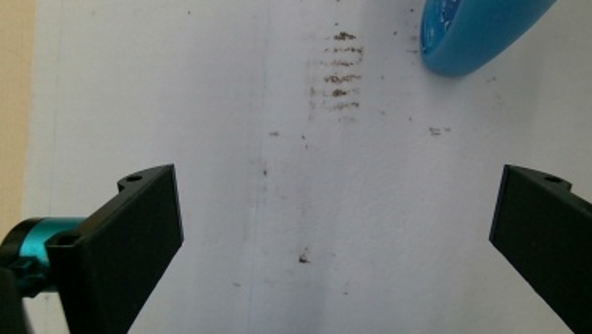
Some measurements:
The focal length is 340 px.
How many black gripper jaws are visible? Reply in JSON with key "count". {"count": 2}
Which is the far one, point (347, 290) or point (29, 29)? Point (29, 29).
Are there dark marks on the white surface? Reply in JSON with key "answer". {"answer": "yes"}
dist point (347, 290) to the smudged sheet at (208, 100)? Round it. 19 cm.
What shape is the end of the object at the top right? Rounded
What distance is point (431, 269) from the camera at? Round it. 26 cm.
What's the camera's distance to the smudged sheet at (208, 100)? Round it. 28 cm.
